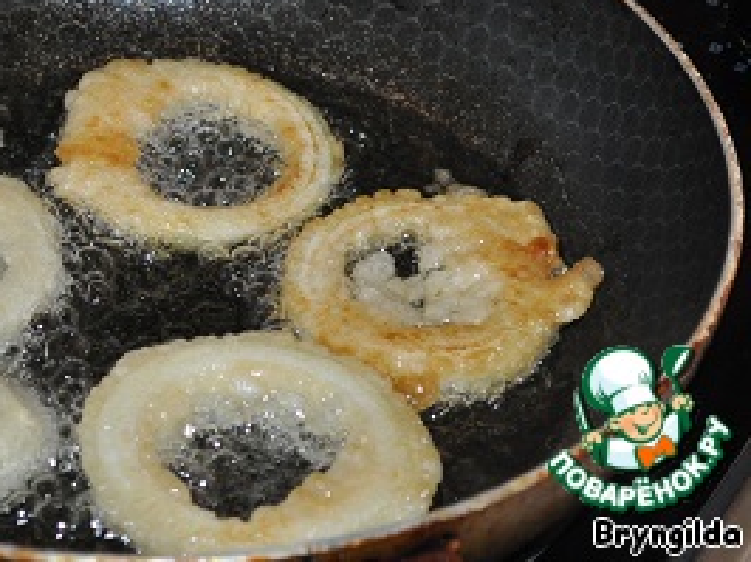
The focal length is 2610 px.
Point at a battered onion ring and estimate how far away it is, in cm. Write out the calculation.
Pixel: (247, 391)
Opposite edges: (80, 436), (439, 456)
Apparent span = √((439 - 80)² + (456 - 436)²) = 360 px
True span ≈ 8.8 cm
Distance from the camera = focal length · true span / apparent span = 2610 · 8.8 / 360 = 63.8 cm
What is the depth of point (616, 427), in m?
0.604
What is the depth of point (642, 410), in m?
0.608
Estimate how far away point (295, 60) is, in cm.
76.8
